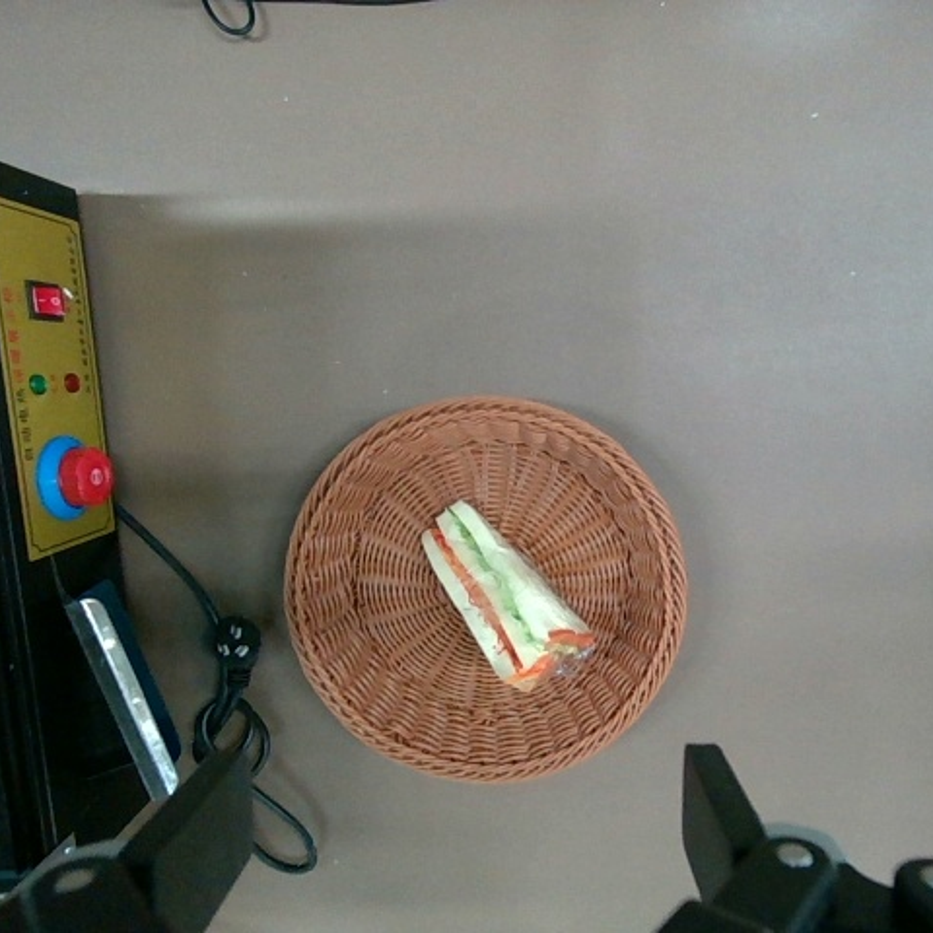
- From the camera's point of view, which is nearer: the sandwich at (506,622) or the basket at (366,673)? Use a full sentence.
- Comparing the sandwich at (506,622) and the basket at (366,673), the smaller distance from the camera belongs to the sandwich.
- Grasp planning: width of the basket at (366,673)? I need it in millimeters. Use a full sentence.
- The physical width of the basket at (366,673) comes out to 293 mm.
